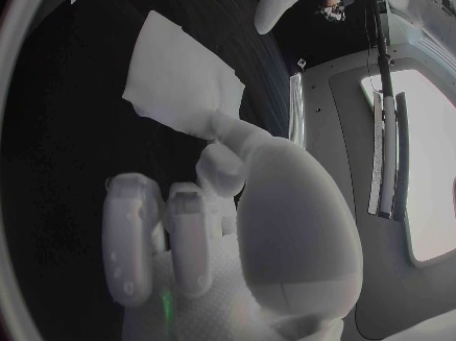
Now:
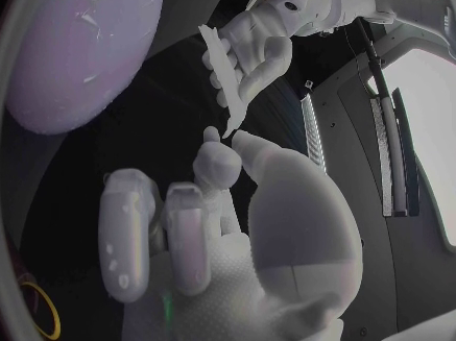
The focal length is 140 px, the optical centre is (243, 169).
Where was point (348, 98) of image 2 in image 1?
[338, 89]
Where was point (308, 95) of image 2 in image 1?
[299, 74]
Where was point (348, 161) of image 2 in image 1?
[328, 148]
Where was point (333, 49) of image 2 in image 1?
[333, 38]
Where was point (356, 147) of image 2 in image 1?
[338, 138]
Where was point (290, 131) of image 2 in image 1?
[276, 104]
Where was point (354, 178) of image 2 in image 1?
[331, 167]
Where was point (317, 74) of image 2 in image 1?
[312, 56]
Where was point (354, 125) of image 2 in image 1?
[340, 116]
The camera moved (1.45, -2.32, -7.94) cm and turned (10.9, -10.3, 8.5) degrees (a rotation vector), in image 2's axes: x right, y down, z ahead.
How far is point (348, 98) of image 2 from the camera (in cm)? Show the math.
In image 1: (338, 89)
Lens distortion: too large to triangulate
Estimated depth ~ 195.2 cm
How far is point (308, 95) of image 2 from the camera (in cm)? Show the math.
In image 1: (299, 74)
Lens distortion: too large to triangulate
Estimated depth ~ 288.4 cm
